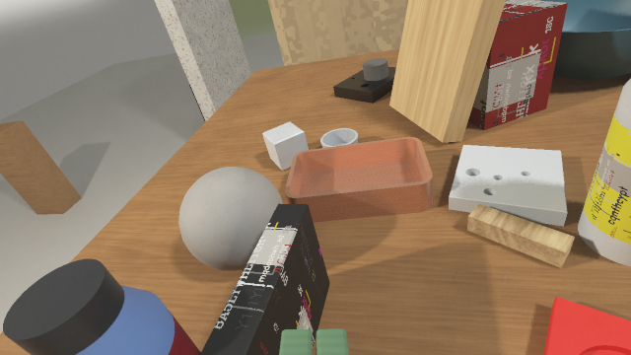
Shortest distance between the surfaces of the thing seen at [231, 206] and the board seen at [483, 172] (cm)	11.1
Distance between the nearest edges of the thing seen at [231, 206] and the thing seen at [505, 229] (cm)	11.4
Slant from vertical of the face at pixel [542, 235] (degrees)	90
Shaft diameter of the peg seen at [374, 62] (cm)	3.1
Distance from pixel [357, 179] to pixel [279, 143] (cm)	7.9
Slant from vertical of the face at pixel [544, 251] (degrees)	0
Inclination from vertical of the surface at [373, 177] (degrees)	90
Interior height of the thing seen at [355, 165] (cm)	2.1
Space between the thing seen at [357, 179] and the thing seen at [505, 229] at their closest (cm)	3.0
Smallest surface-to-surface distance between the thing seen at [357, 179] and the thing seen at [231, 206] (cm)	0.9
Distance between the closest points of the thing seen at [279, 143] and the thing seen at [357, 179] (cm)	2.1
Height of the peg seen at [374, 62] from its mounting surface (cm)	1.8
